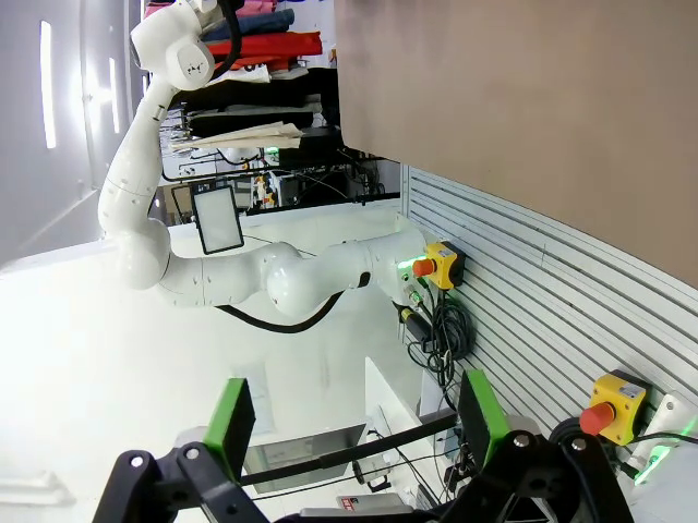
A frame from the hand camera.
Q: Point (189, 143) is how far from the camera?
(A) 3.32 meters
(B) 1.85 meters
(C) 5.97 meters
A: B
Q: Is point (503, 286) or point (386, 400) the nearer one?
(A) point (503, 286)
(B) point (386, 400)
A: A
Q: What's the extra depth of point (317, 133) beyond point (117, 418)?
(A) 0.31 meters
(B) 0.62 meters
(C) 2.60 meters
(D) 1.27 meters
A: D
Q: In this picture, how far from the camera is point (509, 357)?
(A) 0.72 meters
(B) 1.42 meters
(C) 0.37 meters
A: A
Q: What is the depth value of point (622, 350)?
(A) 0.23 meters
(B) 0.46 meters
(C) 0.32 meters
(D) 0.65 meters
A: B
